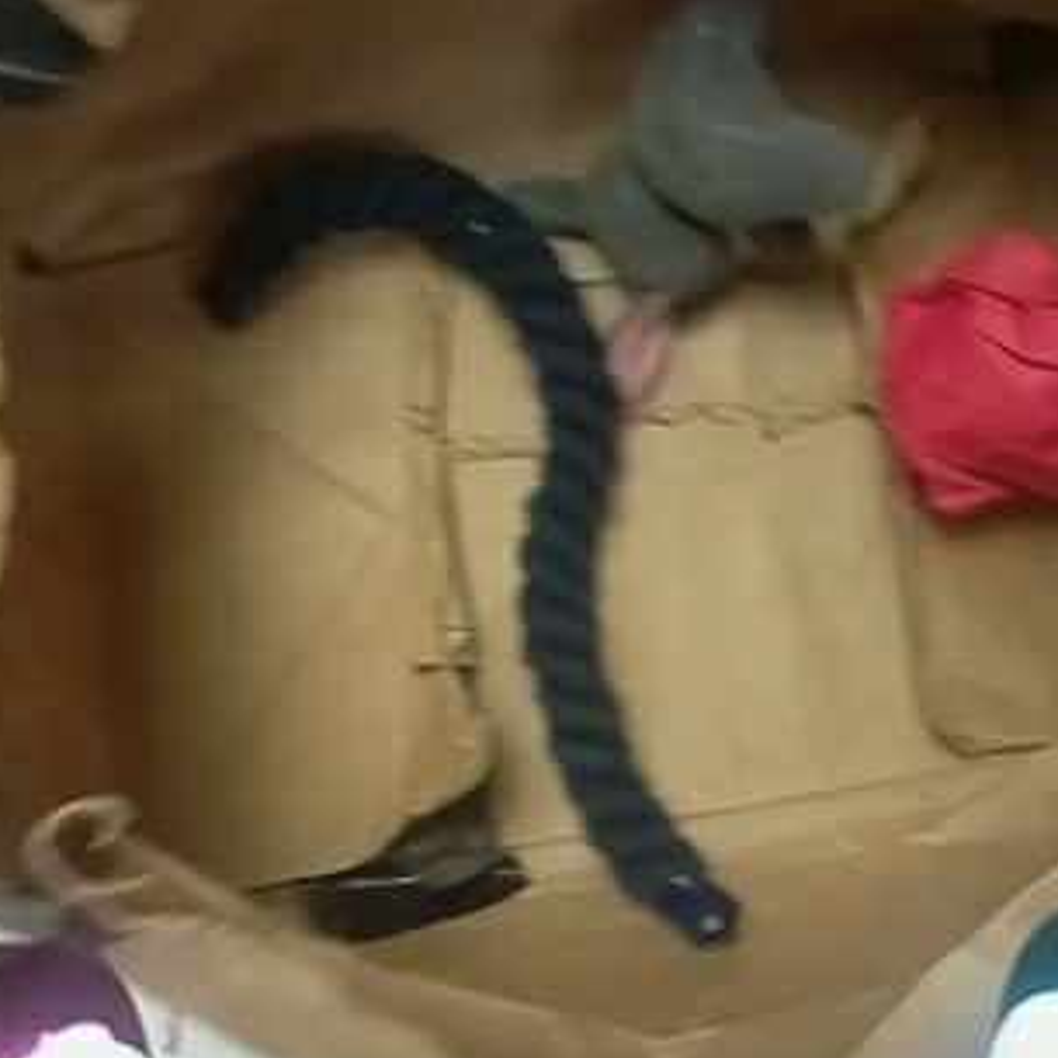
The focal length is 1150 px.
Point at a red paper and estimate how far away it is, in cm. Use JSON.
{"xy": [1021, 390], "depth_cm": 21.7}
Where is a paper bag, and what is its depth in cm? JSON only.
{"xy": [157, 581], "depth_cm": 26.4}
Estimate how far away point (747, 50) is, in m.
0.231
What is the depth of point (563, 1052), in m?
0.156
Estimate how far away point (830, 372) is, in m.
0.265
